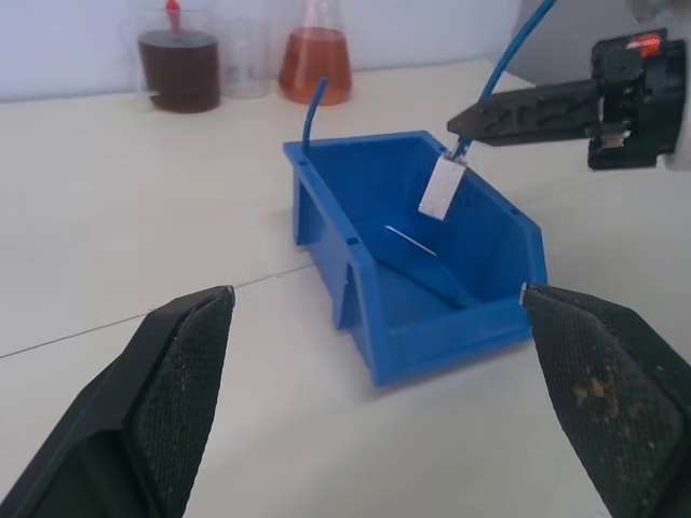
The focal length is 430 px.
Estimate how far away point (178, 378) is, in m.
0.071
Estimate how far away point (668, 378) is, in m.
0.062
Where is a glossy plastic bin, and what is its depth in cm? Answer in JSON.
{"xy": [370, 294], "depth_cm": 21.8}
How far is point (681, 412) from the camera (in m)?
0.057
